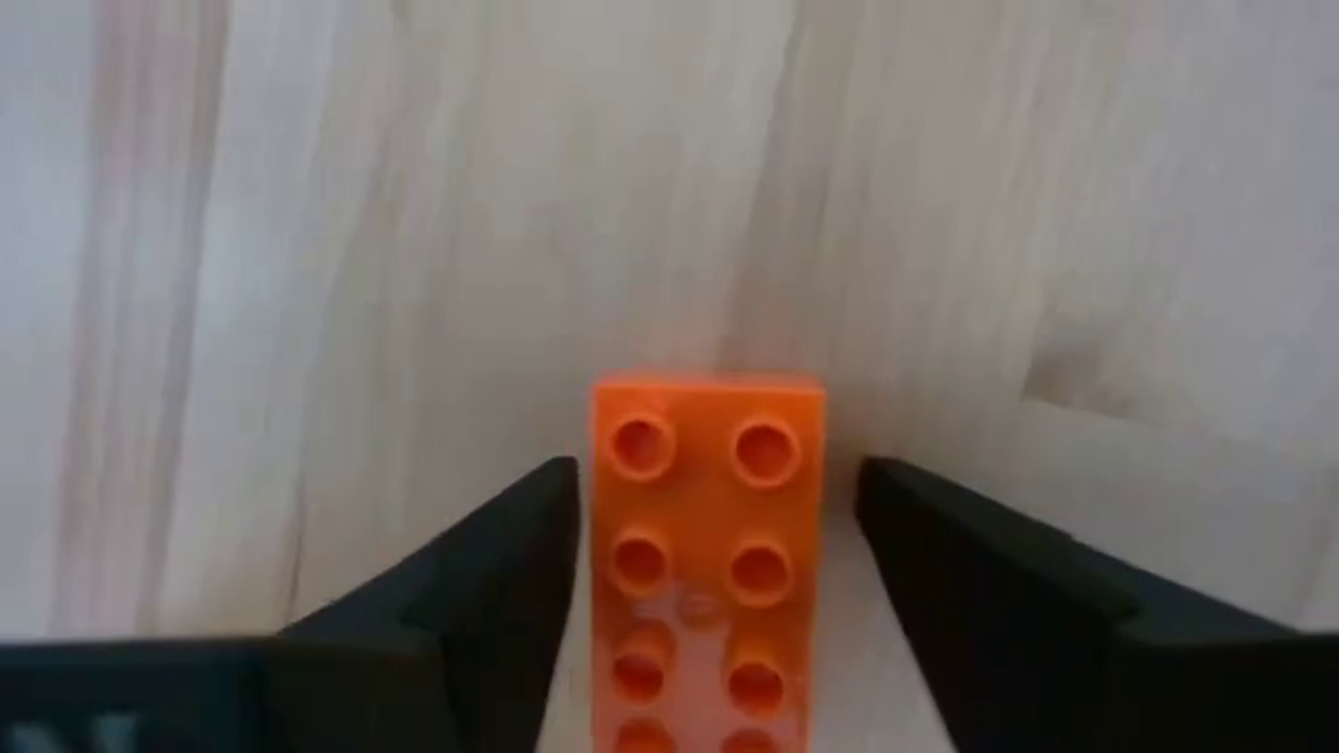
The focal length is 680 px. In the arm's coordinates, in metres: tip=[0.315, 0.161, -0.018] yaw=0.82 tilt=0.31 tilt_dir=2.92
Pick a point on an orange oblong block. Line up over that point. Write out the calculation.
Orange oblong block: at (708, 555)
Spot straight below the gripper: (728, 493)
Error right in the image ≈ 0.000 m
Error up in the image ≈ 0.001 m
Image right, in the arm's axes = (cos(yaw), sin(yaw)) = (cos(0.82), sin(0.82)) = (0.682, 0.731)
Image up, in the arm's axes = (-sin(yaw), cos(yaw)) = (-0.731, 0.682)
Move = error right * image right + error up * image up = 0.000 * (0.682, 0.731) + 0.001 * (-0.731, 0.682) = (-0.001, 0.001) m
New position = tip + move = (0.315, 0.161) + (-0.001, 0.001) = (0.314, 0.162) m
Length of the move = sqrt((-0.001)^2 + 0.001^2) = 0.001 m
Already lined up (within 0.02 m)? 0.001 < 0.02, so yes
